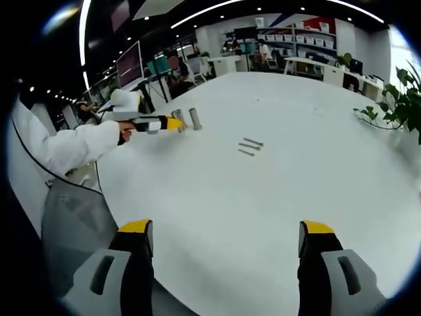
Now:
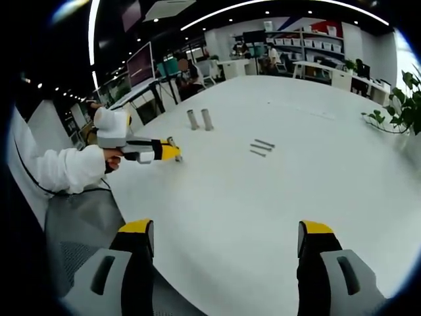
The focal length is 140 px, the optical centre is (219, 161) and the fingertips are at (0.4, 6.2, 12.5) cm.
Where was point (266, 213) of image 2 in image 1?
[258, 213]
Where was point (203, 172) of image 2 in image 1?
[193, 172]
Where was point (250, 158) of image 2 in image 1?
[240, 157]
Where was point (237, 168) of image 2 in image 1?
[226, 168]
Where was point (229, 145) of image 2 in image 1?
[217, 144]
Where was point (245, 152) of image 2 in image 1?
[234, 151]
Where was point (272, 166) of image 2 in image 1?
[263, 165]
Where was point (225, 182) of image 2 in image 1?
[214, 183]
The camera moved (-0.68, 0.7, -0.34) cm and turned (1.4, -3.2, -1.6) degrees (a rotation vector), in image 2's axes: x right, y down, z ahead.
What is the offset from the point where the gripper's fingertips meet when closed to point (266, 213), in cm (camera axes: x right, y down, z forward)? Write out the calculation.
In image 1: (258, 213)
Lens distortion: small
Without the rotation = (258, 213) rotated by (-1.4, 3.2, 1.6) degrees = (265, 219)
Shift in y = 219 - 213 = 6 px, too small to triangulate
Depth by eye ~ 19.4 cm
Right of the camera ~ 7.1 cm
Down from the camera ~ 8.0 cm
Offset = (right, down, depth) - fingertips = (7.1, 8.0, 19.4) - (0.4, 6.2, 12.5) = (6.7, 1.8, 6.9) cm
Between the fingers? no
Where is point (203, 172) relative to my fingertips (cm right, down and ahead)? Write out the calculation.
In image 1: (193, 172)
Lens distortion: small
Without the rotation = (193, 172) rotated by (-1.4, 3.2, 1.6) degrees = (201, 175)
Shift in y = 175 - 172 = 3 px, too small to triangulate
Depth by eye ~ 28.6 cm
Right of the camera = (x - centre x) * depth / focal length = (203 - 219) * 28.6 / 140 = -3.3 cm
Down from the camera = (y - centre y) * depth / focal length = (172 - 161) * 28.6 / 140 = 2.2 cm
Offset = (right, down, depth) - fingertips = (-3.3, 2.2, 28.6) - (0.4, 6.2, 12.5) = (-3.7, -4.0, 16.1) cm
Between the fingers? no
